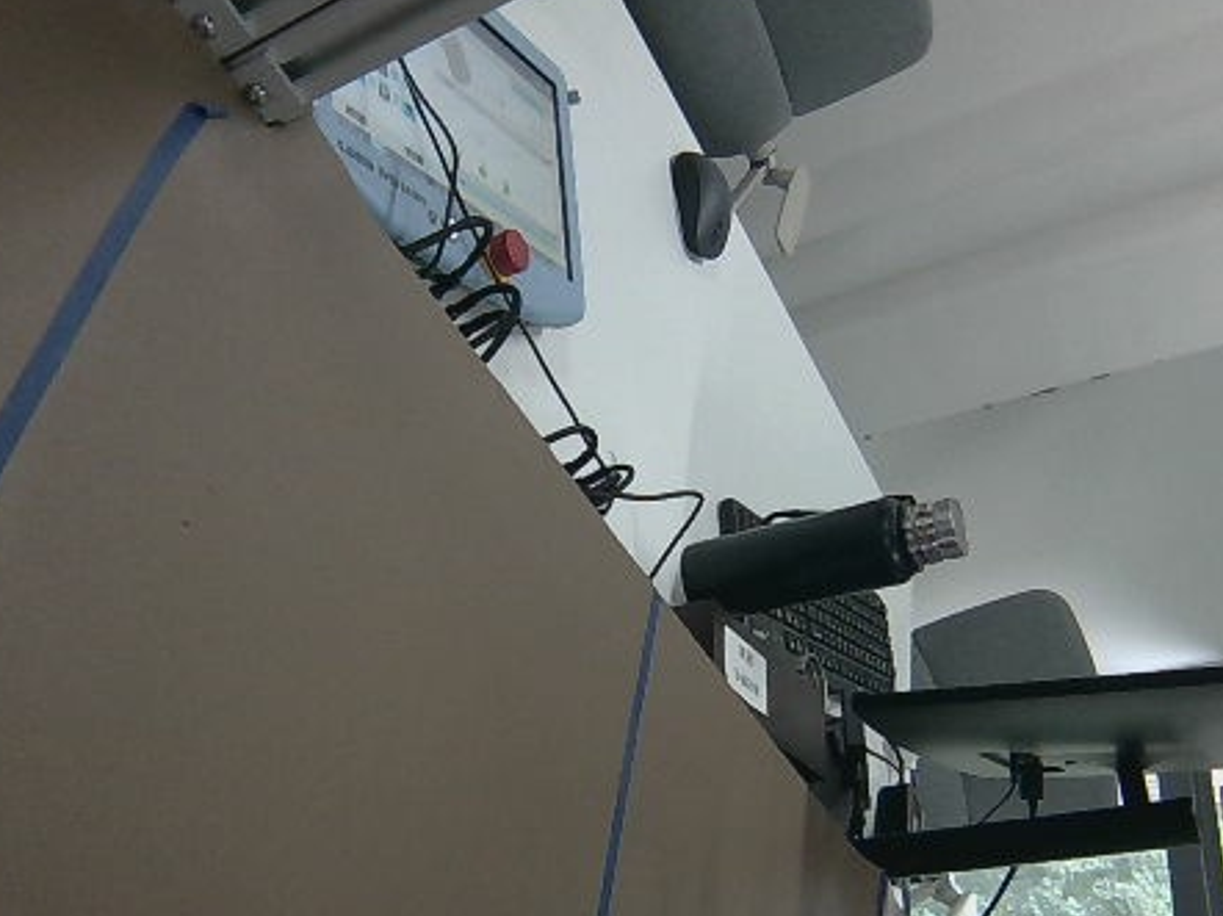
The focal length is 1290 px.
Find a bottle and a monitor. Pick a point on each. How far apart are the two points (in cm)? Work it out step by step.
Bottle: pixel (861, 546), depth ≈ 101.2 cm
Monitor: pixel (488, 81), depth ≈ 88.9 cm
Difference across the image ≈ 42.6 cm
Depth difference = 101.2 − 88.9 = 12.3 cm
Total distance = √(difference across the image² + depth difference²) = √(42.6² + 12.3²) = 44.3 cm
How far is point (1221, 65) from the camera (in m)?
2.316
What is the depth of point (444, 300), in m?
0.783
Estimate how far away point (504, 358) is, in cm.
89.2
